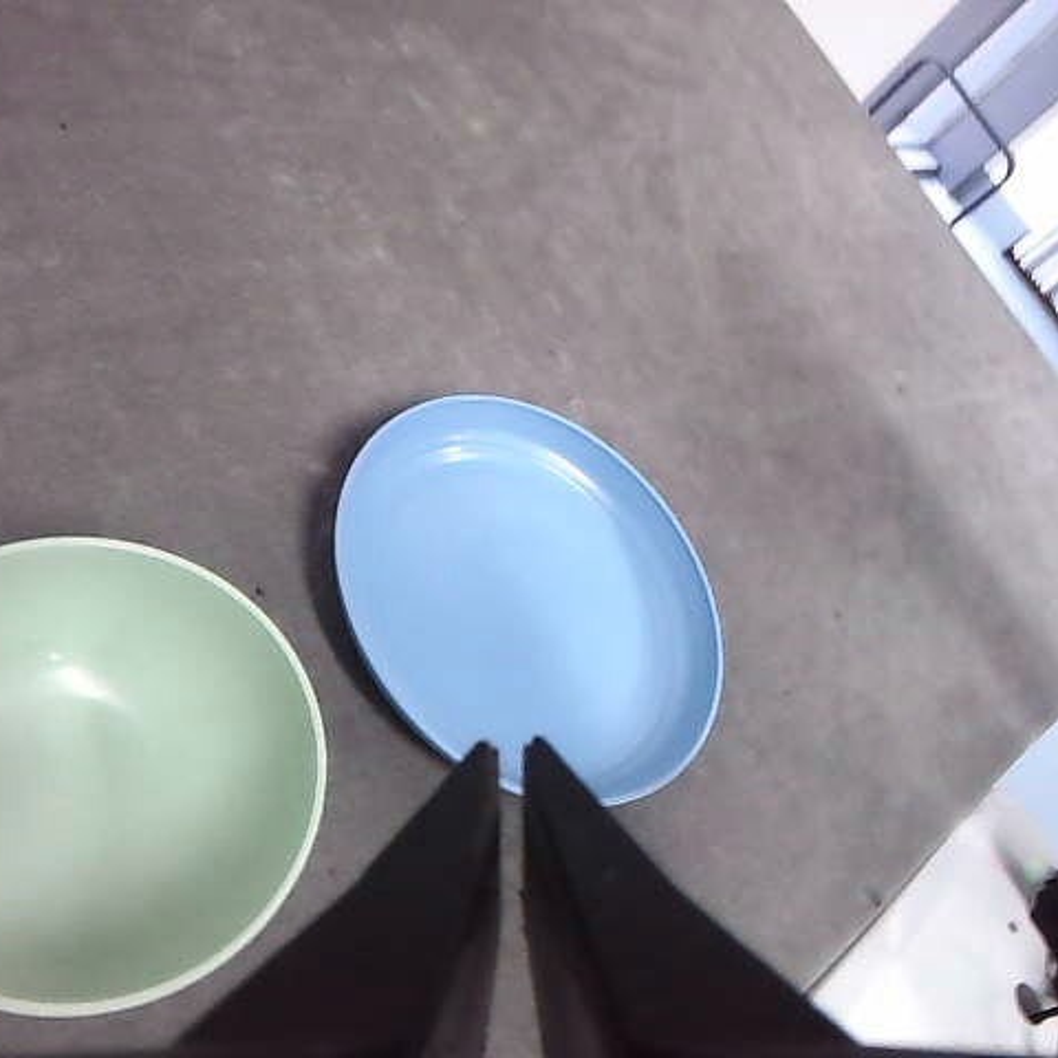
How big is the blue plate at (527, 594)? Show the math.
Physical span ≈ 19.8 cm
Edges: (402, 412), (654, 790)
Apparent span = sqrt((654 - 402)^2 + (790 - 412)^2) = 454 px
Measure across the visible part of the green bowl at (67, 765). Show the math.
Physical span ≈ 13.7 cm
Edges: (67, 538), (67, 1015)
Apparent span = 1015 - 538 = 477 px
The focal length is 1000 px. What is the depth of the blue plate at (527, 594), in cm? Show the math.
Depth = focal length * physical span / apparent span = 1000 * 19.8 / 454 = 43.6 cm
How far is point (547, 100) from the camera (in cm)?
69.3
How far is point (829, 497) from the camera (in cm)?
64.1
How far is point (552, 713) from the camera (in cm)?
43.4
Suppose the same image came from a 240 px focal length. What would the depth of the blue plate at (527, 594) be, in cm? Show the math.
Depth = focal length * physical span / apparent span = 240 * 19.8 / 454 = 10.5 cm
